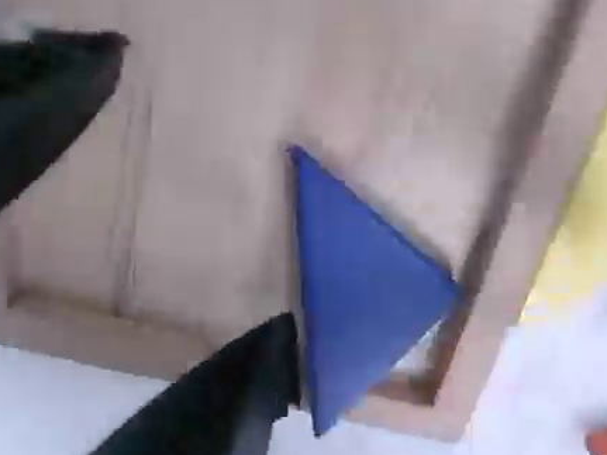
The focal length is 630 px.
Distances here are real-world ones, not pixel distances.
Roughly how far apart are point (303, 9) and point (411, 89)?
2.6 cm

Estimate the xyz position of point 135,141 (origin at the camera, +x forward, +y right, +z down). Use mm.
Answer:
(136, -35, -18)

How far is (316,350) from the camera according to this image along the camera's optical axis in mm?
137

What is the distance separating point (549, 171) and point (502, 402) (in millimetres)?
62

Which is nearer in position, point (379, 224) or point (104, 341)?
point (379, 224)

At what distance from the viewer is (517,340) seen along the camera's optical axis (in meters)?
0.150

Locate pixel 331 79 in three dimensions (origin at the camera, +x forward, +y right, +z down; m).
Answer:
(0.127, 0.006, -0.029)

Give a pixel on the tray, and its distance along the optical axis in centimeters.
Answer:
(224, 93), 13.0 centimeters

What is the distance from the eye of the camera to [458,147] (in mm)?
131

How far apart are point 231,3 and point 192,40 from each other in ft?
0.035

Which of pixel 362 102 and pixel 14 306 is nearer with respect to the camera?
pixel 362 102

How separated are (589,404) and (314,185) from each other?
93 mm

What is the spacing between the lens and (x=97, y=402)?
16.6 centimetres

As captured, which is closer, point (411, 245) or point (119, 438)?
point (119, 438)

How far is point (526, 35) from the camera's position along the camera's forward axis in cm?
12.2

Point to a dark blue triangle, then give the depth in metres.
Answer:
(358,283), 0.134 metres

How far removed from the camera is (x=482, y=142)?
0.428 ft

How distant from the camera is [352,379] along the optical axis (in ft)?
0.459

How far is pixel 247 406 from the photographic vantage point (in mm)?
104
